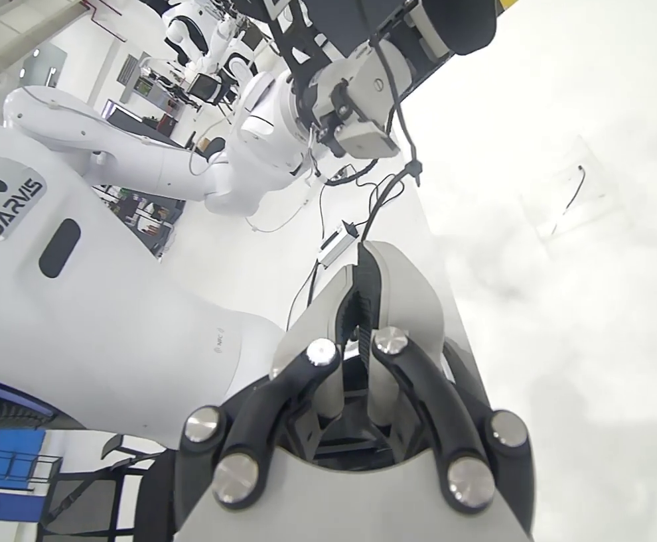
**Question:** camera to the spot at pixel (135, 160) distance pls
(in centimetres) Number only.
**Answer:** 47.2

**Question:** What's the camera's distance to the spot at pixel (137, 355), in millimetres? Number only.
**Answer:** 389

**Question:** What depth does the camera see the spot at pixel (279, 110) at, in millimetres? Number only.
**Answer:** 317

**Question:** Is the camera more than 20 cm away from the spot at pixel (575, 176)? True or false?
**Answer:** True

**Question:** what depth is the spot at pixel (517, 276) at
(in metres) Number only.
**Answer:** 0.378

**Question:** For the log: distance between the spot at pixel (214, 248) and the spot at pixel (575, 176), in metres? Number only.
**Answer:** 3.418

